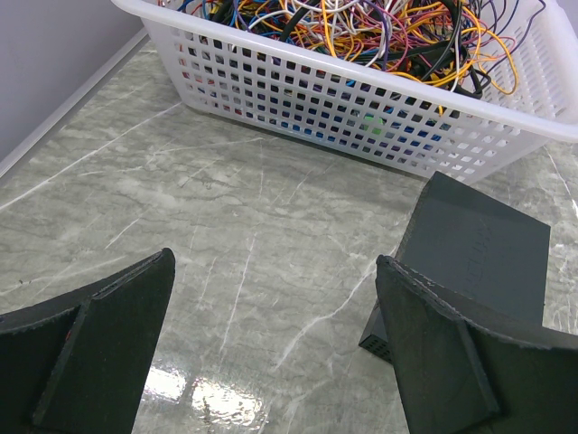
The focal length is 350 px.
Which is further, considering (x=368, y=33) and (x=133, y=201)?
(x=368, y=33)

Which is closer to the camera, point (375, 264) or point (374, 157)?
point (375, 264)

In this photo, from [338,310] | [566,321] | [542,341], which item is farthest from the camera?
[566,321]

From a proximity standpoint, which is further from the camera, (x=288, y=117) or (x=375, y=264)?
(x=288, y=117)

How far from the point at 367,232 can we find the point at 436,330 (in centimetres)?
19.3

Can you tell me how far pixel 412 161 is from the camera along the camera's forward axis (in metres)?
0.298

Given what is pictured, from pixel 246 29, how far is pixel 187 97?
0.079 meters

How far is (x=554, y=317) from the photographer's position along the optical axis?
260 mm

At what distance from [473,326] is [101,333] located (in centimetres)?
9.0

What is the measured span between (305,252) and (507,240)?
0.500 ft

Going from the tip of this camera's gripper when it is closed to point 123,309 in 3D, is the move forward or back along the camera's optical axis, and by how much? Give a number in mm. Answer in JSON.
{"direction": "back", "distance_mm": 46}

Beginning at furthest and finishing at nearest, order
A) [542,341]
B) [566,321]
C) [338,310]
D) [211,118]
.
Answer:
[211,118] → [566,321] → [338,310] → [542,341]

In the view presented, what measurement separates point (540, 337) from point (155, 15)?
25.4 centimetres

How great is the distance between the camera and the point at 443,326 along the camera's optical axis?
0.276 ft

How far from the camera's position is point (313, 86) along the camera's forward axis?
0.252m

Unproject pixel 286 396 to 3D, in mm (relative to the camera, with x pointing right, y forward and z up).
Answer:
(-1, 205, -103)

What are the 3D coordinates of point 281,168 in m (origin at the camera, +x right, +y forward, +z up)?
(-0.005, 0.303, 0.043)

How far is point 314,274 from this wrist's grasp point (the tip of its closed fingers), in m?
0.107

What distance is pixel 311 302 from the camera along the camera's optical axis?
0.239 metres

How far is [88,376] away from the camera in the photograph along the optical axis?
86 mm

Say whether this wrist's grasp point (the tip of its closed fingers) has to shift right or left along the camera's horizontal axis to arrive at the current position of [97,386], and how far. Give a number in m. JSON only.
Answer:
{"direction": "left", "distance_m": 0.043}

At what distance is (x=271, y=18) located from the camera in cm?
26.6

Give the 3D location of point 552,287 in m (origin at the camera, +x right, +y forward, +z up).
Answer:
(0.209, 0.275, -0.054)

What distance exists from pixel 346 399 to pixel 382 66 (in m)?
0.225

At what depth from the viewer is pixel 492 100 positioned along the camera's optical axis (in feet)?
1.083

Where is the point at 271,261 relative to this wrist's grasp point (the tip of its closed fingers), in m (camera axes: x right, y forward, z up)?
(-0.006, 0.103, -0.012)

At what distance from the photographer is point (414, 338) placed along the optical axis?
103 mm
